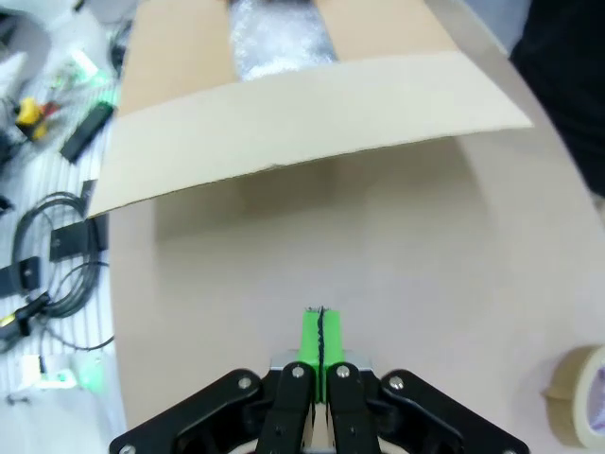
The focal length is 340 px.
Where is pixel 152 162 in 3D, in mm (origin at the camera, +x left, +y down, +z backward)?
(106, -52, -223)

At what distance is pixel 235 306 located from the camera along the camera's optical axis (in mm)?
323

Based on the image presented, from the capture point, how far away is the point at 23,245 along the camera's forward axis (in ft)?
1.700

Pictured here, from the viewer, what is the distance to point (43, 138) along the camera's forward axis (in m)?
0.625

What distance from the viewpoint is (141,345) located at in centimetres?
31.5

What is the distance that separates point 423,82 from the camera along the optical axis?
0.808ft

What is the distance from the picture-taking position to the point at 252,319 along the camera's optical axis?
0.317 meters

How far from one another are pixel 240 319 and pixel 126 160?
0.178 m

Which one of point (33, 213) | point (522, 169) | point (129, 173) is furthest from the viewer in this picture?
point (33, 213)

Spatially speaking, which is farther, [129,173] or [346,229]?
[346,229]

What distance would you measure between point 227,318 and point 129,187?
0.531ft

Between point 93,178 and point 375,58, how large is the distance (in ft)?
1.812

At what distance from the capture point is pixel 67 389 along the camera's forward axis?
39.2 centimetres

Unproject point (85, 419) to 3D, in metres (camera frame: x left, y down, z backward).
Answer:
(0.315, 0.266, -0.375)

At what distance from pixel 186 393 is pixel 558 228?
0.444 m

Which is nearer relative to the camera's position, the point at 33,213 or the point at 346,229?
the point at 346,229

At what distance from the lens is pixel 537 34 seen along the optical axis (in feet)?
1.396

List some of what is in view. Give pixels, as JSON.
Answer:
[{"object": "brown tape roll", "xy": [578, 409]}]
